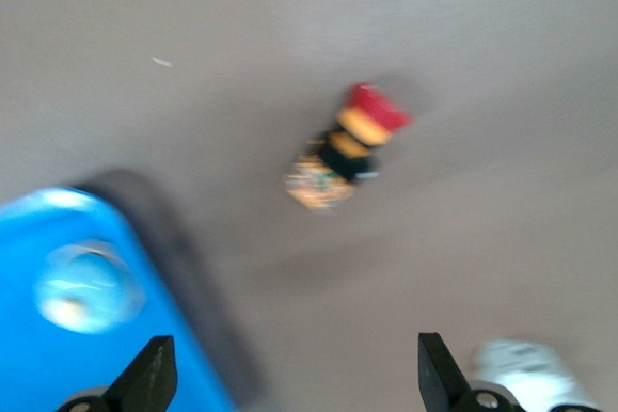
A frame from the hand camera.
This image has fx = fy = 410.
**Question:** Find: distance between gripper tips and the red cap.
**Answer:** About 13.5 centimeters.

